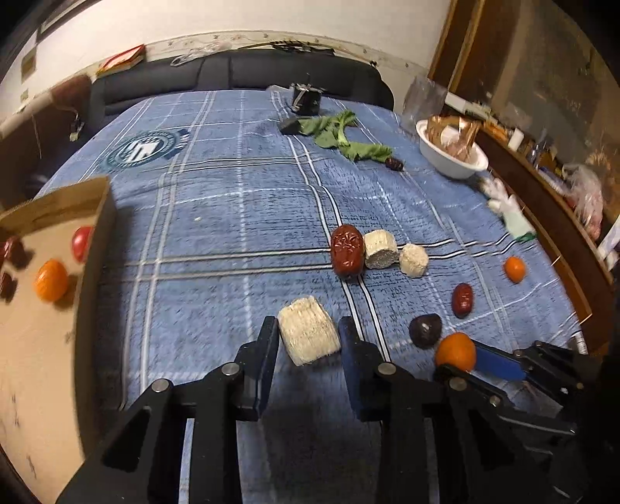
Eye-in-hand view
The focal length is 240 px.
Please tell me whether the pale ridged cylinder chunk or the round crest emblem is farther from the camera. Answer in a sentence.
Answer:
The more distant is the round crest emblem.
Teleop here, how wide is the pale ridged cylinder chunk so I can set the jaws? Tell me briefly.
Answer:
roughly 1.0 inches
